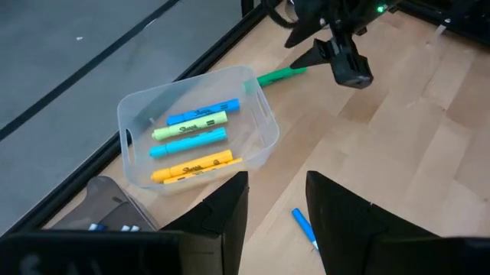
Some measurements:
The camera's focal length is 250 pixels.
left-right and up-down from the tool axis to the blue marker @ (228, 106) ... 4.2 centimetres left / 3.2 centimetres down
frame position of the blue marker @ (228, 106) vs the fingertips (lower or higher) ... higher
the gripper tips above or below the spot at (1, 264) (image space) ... above
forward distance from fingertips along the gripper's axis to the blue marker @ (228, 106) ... 30.4 centimetres
